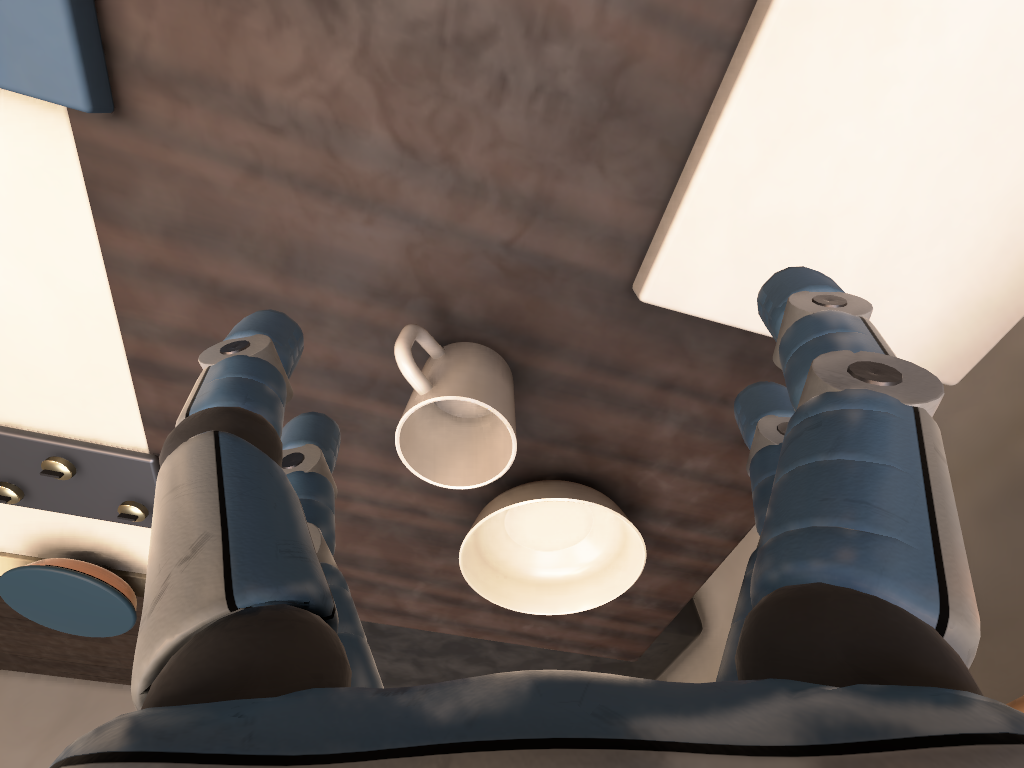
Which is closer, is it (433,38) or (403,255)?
(433,38)

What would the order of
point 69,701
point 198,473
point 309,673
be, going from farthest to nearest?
point 69,701
point 198,473
point 309,673

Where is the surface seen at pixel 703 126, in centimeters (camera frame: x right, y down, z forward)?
(11.7, -15.7, 26.3)

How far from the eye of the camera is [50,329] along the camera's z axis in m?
0.347

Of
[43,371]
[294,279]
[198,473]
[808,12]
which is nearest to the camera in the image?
[198,473]

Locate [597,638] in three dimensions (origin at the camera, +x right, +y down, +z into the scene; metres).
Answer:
(0.118, 0.351, 0.594)

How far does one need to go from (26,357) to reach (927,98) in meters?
0.661

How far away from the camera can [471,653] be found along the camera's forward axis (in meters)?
0.718

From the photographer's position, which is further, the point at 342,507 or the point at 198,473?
the point at 342,507

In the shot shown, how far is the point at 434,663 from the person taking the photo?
73.7 cm

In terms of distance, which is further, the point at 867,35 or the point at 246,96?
the point at 246,96

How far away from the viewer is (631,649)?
60.9cm

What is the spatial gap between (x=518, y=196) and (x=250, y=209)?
7.28 inches

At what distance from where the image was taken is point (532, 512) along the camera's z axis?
0.449m

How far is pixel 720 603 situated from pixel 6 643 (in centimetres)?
331.3

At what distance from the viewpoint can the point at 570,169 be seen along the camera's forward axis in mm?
282

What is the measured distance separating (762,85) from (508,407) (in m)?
0.236

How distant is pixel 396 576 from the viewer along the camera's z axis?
52.2 centimetres

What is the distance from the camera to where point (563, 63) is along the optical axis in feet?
0.827

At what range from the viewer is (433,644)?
0.704 meters

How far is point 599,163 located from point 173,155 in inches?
10.90

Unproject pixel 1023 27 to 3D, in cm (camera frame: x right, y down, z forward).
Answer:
(26.1, -18.2, 22.0)

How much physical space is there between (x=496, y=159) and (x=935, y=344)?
0.344 meters
